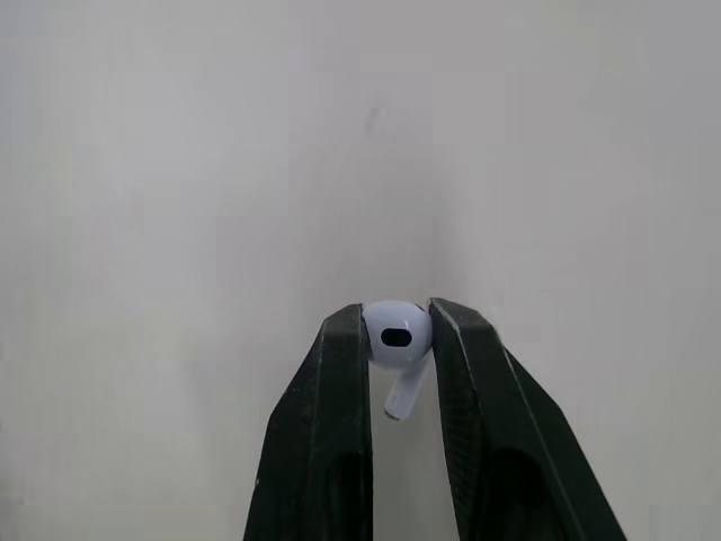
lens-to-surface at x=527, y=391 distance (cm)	6.6
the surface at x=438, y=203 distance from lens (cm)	14.9
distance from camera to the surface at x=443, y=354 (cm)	8.6
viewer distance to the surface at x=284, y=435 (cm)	6.3
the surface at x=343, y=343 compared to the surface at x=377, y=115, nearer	surface at x=343, y=343
